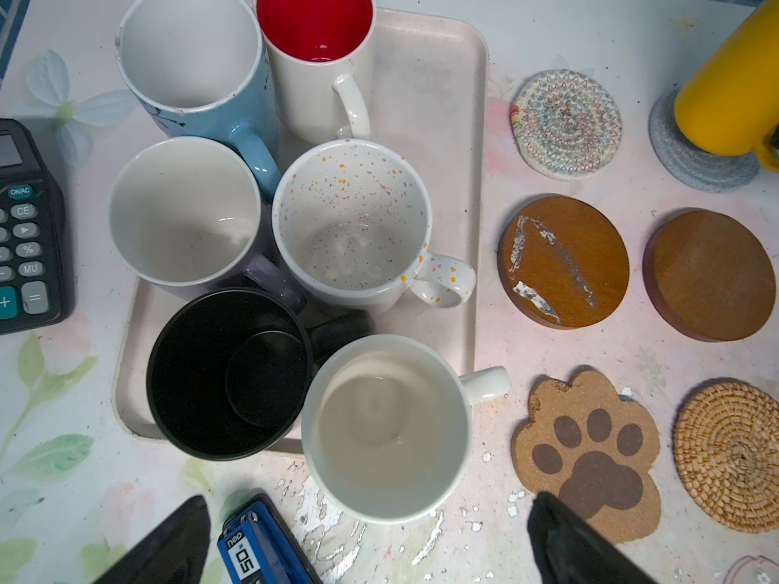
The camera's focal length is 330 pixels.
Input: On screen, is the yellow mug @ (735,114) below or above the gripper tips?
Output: In the camera image, the yellow mug @ (735,114) is above the gripper tips.
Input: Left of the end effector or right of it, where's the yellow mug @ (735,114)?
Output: The yellow mug @ (735,114)? right.
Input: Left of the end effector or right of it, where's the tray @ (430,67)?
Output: The tray @ (430,67)? right.
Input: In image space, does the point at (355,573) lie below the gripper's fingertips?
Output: Yes.
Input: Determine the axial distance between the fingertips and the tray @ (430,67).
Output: Roughly 12.8 inches.
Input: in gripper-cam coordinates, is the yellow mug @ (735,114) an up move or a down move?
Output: Should be up.
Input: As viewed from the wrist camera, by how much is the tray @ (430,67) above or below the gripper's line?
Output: 5.8 inches up in the tool frame.
